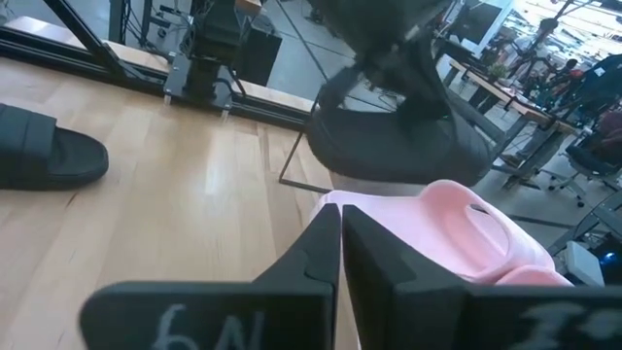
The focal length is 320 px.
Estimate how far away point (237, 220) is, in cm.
42.8
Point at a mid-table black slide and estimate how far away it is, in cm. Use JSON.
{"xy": [52, 158], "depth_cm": 34.6}
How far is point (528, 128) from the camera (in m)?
2.90
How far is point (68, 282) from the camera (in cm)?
28.7
